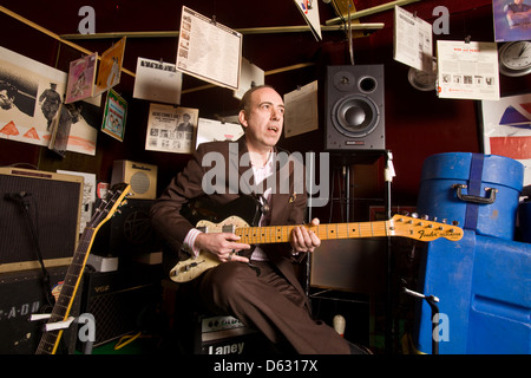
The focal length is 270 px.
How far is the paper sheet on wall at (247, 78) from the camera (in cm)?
217.2
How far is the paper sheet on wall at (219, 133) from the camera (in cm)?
221.5
